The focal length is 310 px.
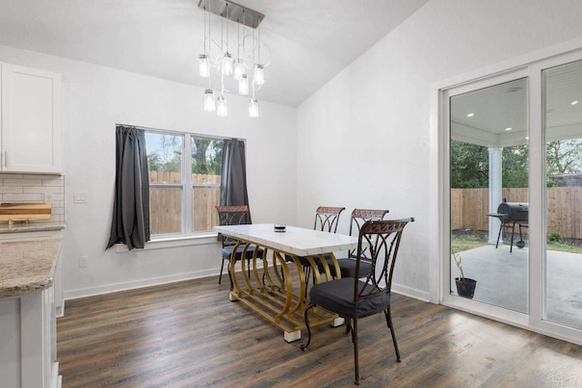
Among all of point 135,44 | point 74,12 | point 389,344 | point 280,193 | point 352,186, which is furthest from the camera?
point 280,193

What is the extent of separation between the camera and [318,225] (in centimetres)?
471

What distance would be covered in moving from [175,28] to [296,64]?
1.52 metres

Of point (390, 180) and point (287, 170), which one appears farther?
point (287, 170)

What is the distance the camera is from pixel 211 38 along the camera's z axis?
10.9 feet

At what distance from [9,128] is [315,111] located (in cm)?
363

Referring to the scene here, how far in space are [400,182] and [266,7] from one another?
2323 millimetres

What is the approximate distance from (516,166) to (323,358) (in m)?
2.36

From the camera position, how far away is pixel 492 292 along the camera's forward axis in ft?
9.67

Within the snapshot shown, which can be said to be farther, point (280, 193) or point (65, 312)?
point (280, 193)

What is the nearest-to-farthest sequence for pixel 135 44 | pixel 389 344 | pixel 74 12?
1. pixel 389 344
2. pixel 74 12
3. pixel 135 44

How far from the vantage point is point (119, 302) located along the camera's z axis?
3.28 meters

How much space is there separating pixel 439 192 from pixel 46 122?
394cm

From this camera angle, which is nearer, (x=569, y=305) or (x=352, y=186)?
(x=569, y=305)

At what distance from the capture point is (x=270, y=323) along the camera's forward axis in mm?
2762

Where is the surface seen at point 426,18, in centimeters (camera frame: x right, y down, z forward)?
(144, -186, 325)

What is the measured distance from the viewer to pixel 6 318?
3.02 ft

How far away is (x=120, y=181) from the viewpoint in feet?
11.9

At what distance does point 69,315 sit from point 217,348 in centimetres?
167

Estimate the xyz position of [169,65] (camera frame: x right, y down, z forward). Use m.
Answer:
(-1.46, -1.53, 3.68)

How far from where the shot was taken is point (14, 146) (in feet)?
9.26

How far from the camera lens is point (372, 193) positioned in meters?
3.88

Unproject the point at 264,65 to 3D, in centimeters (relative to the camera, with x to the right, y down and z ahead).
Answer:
(-33, -161, 385)
